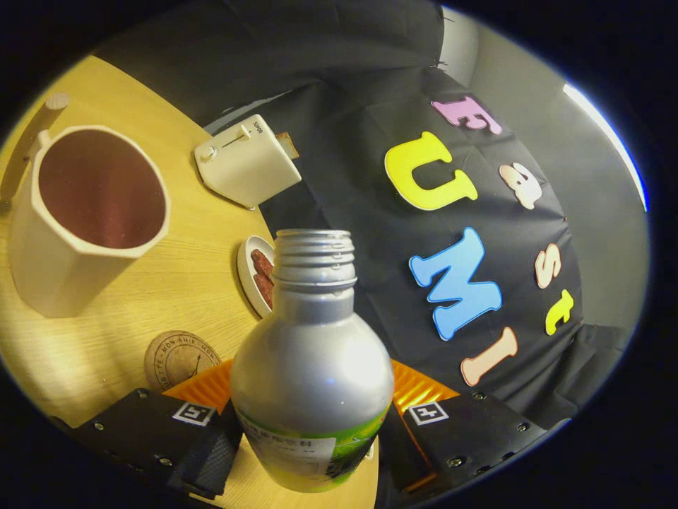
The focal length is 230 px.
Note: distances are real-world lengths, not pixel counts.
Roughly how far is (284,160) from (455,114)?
91.6 centimetres

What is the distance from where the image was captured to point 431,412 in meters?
0.063

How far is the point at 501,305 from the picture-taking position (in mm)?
679

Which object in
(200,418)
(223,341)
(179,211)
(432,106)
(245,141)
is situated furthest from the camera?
(432,106)

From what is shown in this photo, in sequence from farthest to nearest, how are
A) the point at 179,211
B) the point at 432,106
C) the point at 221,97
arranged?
the point at 432,106
the point at 221,97
the point at 179,211

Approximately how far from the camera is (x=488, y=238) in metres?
0.702

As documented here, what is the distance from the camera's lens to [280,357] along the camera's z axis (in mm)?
67

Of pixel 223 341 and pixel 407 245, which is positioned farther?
pixel 407 245

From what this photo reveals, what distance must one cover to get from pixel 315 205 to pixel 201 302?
1.788 feet

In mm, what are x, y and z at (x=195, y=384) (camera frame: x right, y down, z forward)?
(-64, 69, 75)

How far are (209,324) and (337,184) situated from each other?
0.621 metres

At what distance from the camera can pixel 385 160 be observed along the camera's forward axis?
71.6 cm

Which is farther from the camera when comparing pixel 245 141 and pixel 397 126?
pixel 397 126

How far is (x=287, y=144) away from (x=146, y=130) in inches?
11.47

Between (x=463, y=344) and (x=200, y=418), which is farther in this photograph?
(x=463, y=344)

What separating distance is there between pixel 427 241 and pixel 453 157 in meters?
0.411

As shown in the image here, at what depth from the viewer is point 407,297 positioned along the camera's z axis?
673mm

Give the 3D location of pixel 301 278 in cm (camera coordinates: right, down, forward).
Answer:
(-1.2, 0.9, 7.3)

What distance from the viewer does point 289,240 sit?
0.076m

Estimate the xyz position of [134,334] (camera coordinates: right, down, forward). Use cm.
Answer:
(-13.9, 6.3, 10.3)

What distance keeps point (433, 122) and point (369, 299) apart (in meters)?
0.836

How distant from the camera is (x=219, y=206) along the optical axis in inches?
15.24

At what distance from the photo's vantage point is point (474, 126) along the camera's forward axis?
2.499 ft
